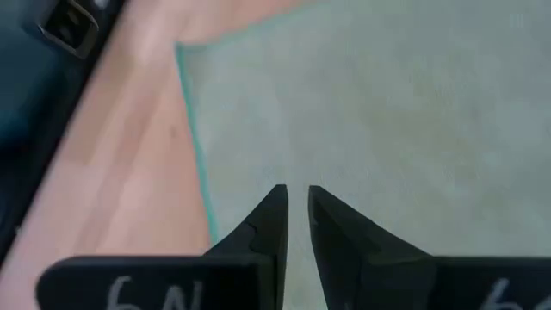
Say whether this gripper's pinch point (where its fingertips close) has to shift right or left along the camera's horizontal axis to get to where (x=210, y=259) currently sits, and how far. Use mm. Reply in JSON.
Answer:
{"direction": "left", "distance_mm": 19}

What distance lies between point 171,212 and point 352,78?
184mm

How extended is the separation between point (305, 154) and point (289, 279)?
0.091 meters

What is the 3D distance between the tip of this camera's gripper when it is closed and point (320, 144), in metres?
0.112

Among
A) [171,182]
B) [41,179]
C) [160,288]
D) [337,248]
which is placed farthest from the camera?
[41,179]

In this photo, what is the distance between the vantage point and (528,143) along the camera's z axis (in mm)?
178

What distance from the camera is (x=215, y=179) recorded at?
23.2 cm

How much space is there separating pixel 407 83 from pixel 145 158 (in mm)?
231

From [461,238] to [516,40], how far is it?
145mm

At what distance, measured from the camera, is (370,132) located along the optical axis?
20.7 centimetres

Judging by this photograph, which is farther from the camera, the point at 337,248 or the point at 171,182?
the point at 171,182

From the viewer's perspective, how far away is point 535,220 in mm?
167

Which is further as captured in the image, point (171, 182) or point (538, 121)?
point (171, 182)

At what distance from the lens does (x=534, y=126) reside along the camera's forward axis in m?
0.179

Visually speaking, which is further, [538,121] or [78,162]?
[78,162]

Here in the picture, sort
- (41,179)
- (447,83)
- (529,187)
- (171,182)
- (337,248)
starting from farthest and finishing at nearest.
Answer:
(41,179) → (171,182) → (447,83) → (529,187) → (337,248)

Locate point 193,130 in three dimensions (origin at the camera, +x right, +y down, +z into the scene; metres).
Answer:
(-0.074, -0.022, 0.251)

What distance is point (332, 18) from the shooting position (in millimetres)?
242

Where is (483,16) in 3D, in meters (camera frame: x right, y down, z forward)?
(0.155, -0.103, 0.207)

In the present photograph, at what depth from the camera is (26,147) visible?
0.911 feet

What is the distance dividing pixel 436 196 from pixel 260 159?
0.128m

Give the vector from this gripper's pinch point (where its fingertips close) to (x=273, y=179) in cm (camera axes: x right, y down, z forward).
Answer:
(-1.2, 0.0, 10.9)

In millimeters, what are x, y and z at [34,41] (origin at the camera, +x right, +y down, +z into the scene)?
(-228, -107, 262)

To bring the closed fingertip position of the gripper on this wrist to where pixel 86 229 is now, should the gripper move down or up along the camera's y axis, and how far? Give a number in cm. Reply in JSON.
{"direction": "down", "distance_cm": 5.0}

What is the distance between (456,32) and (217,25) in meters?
0.208

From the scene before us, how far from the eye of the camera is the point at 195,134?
0.249 meters

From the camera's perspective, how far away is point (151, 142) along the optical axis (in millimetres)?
260
